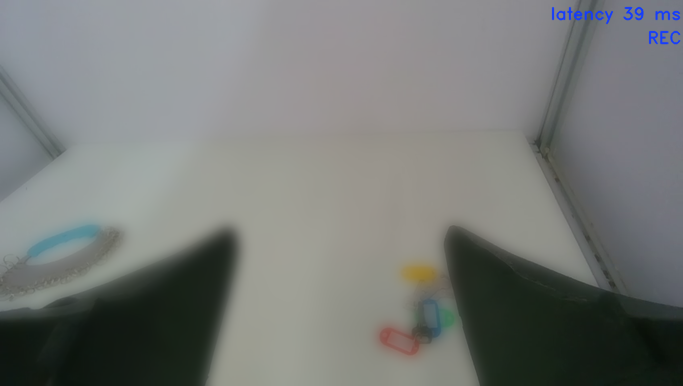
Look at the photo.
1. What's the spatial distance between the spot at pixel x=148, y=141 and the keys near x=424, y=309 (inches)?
It's about 30.2 inches.
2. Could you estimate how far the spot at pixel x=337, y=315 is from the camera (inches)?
17.6 inches or so.
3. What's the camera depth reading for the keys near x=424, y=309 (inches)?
The depth is 17.2 inches.
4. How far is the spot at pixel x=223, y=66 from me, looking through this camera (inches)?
About 27.8 inches.
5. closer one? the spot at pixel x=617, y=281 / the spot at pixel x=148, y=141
That's the spot at pixel x=617, y=281.
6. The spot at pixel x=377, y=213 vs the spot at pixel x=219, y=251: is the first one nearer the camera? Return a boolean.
False
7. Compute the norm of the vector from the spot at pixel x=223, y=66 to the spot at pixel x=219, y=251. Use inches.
It comes to 26.6 inches.
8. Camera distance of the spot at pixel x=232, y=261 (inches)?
I'd estimate 5.6 inches.
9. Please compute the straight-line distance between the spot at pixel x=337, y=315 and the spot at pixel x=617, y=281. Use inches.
approx 14.9 inches
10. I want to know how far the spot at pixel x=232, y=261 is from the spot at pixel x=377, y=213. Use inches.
Roughly 17.7 inches in a straight line.
